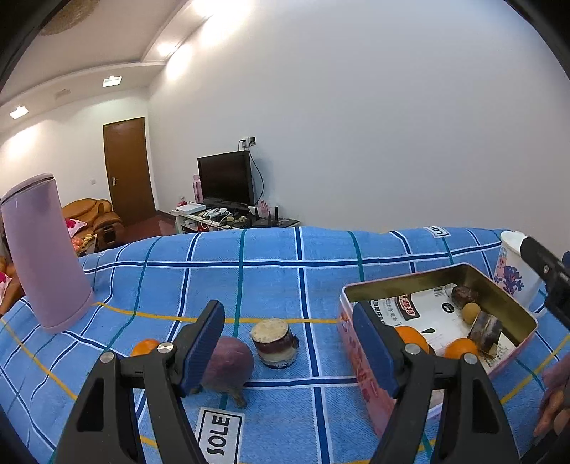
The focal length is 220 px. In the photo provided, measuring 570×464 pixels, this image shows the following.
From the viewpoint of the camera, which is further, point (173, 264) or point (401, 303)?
point (173, 264)

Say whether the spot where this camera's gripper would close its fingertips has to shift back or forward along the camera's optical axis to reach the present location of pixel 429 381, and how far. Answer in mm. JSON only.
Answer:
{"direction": "back", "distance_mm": 79}

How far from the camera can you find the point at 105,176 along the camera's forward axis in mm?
2892

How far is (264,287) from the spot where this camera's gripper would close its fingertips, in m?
0.144

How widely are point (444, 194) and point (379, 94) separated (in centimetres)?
65.1

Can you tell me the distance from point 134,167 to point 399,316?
4690 millimetres

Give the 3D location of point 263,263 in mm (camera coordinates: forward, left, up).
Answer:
(286, 31, -23)

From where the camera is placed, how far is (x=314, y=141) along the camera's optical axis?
4.325 ft

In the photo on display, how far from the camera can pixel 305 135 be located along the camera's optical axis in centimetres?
133.9

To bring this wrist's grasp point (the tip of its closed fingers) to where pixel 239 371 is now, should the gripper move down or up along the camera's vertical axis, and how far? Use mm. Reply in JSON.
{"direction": "down", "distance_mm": 60}

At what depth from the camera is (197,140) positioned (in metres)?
2.203

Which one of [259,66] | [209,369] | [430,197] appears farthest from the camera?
[259,66]

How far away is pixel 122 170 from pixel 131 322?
14.574 feet

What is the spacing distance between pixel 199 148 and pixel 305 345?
2.596m

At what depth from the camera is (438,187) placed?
3.003ft

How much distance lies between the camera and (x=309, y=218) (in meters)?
1.570

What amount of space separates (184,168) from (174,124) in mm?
731

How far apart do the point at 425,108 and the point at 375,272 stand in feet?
3.566

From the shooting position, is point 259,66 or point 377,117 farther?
point 259,66

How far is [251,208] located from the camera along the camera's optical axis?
1643mm

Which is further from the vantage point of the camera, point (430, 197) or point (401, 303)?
point (430, 197)

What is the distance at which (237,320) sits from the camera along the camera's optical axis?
0.236m

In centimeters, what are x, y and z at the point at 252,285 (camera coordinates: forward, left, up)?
(27.2, 4.4, -5.0)

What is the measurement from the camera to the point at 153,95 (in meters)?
2.792

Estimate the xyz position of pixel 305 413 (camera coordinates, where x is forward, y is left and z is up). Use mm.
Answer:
(133, -14, -129)

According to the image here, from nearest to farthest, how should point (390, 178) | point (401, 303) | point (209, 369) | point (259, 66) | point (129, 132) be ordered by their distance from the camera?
1. point (209, 369)
2. point (401, 303)
3. point (390, 178)
4. point (259, 66)
5. point (129, 132)

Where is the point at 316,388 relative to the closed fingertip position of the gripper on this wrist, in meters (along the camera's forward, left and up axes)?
(0.024, -0.025, -0.084)
